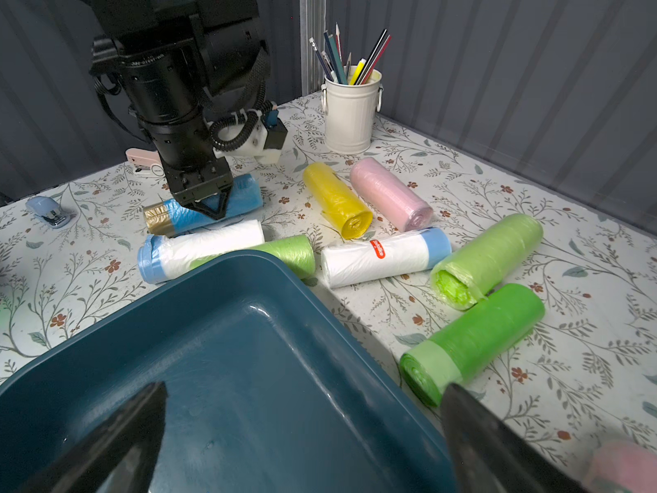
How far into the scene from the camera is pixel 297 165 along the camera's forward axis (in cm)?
50.1

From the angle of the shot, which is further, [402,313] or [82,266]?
[82,266]

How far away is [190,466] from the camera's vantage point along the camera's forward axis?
0.21 metres

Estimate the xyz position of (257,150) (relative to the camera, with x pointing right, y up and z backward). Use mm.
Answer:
(-85, 105, -317)

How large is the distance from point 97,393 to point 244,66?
11.68 inches

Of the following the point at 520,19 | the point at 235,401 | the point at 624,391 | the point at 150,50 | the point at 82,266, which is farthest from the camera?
the point at 520,19

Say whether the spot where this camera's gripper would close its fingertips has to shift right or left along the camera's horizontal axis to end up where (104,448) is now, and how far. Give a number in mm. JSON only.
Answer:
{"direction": "left", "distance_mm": 47}

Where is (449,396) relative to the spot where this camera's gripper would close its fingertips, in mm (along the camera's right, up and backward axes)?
(47, 3, -1)

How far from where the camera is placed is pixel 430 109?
1.901 feet

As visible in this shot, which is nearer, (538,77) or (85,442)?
(85,442)

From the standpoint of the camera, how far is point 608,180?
0.44 m

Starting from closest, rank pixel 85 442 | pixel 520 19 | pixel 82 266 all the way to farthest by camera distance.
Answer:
pixel 85 442
pixel 82 266
pixel 520 19

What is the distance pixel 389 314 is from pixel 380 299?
0.02m

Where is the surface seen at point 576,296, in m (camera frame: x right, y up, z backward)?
(0.282, -0.053, -0.342)

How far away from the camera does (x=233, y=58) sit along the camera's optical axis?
223mm

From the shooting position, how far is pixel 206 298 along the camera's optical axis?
0.26 meters

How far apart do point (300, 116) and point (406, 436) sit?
23.77 inches

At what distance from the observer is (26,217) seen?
0.39m

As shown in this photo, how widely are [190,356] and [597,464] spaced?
1.097 feet

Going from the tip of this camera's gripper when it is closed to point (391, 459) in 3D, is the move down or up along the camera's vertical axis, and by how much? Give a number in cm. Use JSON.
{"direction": "down", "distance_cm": 10.2}

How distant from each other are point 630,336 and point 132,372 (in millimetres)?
496

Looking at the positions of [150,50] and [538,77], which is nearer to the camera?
[150,50]

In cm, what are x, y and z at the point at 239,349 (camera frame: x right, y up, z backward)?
(-9.0, -9.5, -27.1)

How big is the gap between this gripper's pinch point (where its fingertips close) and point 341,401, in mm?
169

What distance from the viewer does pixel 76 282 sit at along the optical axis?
0.32 m

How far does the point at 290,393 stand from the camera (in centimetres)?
25.0

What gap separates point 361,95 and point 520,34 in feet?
0.79
